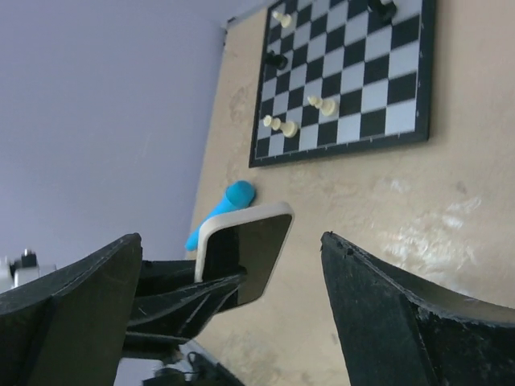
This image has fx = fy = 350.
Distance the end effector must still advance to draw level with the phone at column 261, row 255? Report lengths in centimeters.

Approx. 8.1 cm.

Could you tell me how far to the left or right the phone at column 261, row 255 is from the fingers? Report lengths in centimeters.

2.7 cm to the right.

